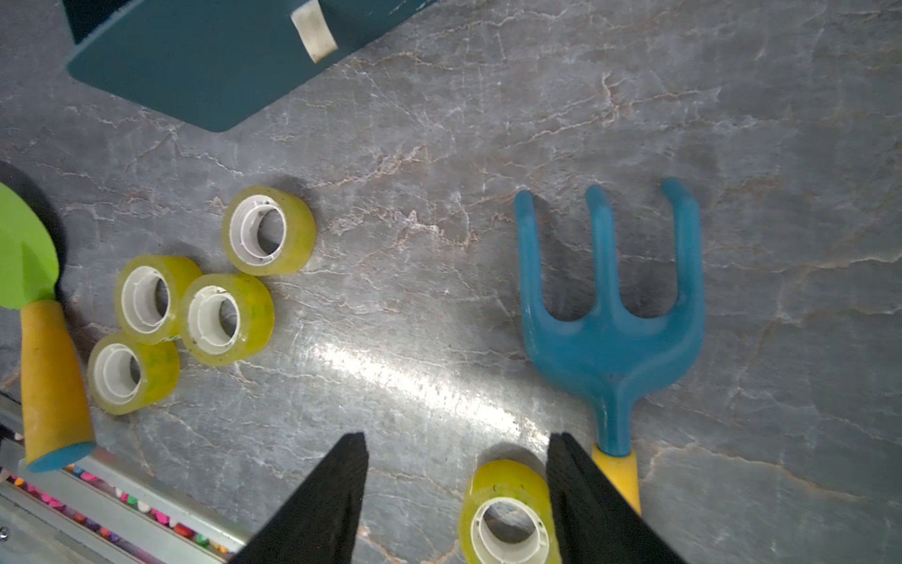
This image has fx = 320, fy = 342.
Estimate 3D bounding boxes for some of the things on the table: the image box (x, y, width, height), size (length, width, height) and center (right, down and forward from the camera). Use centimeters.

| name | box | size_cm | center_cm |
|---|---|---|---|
| yellow tape roll | [222, 185, 94, 91] | [4.7, 4.2, 1.8] | [-9.8, -2.6, 17.5] |
| yellow tape roll | [178, 274, 96, 92] | [4.7, 4.5, 1.8] | [-12.6, 1.9, 18.2] |

